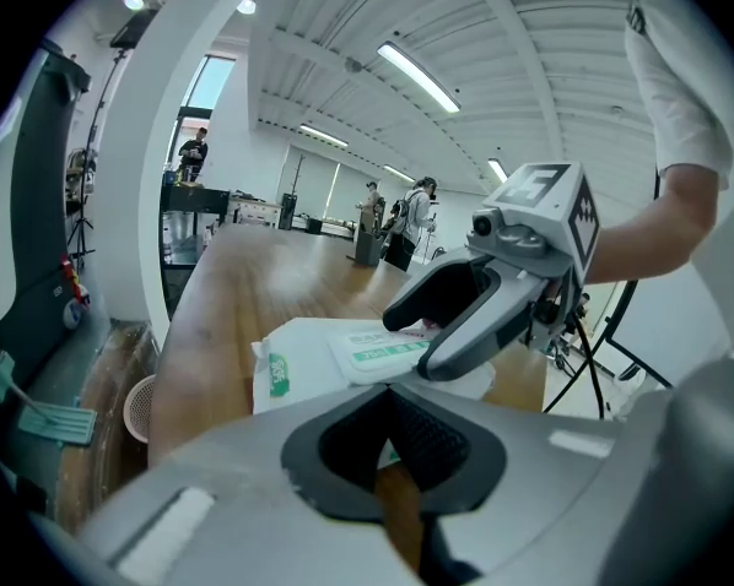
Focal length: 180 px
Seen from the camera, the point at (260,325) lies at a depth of 19.2 centimeters.
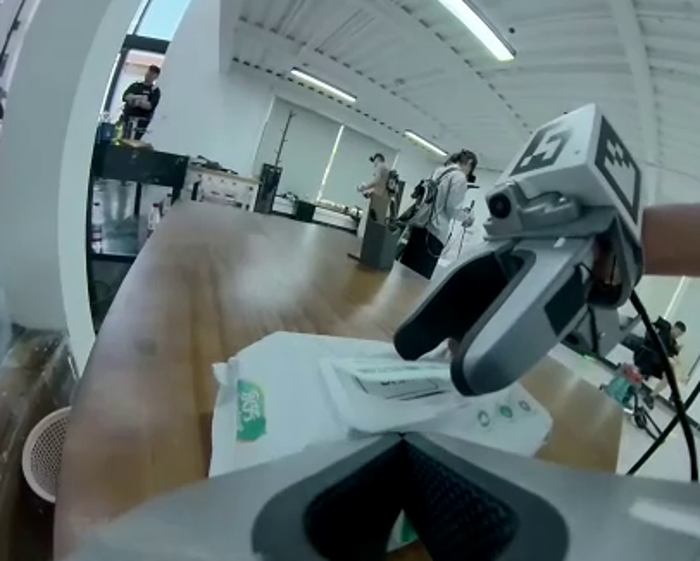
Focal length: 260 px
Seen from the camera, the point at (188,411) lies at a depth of 12.9 centimeters.
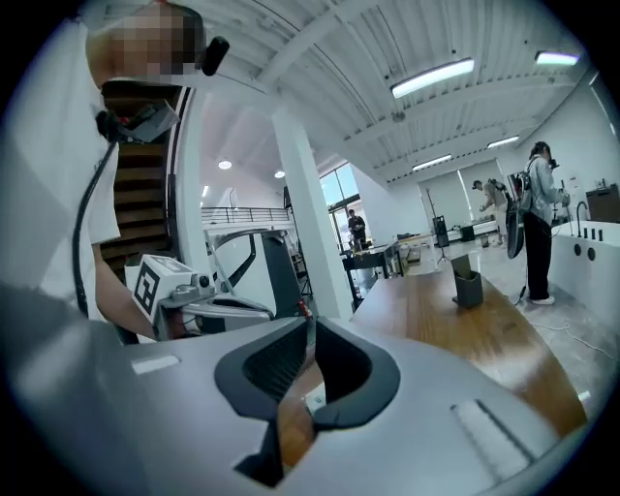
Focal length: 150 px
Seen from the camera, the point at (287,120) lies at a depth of 120.0 centimeters.
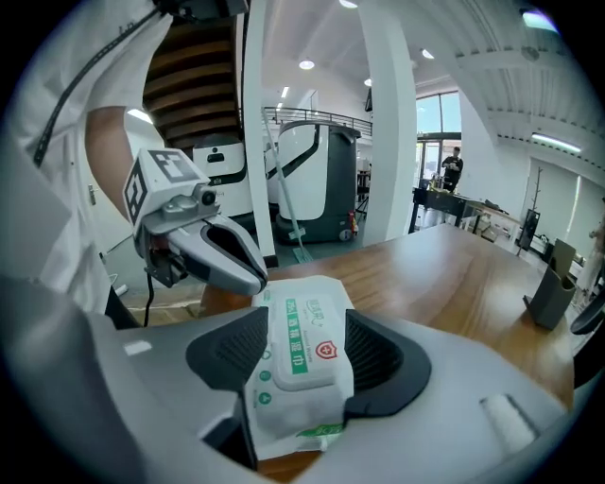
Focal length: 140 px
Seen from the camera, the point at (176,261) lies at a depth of 11.8 centimeters.
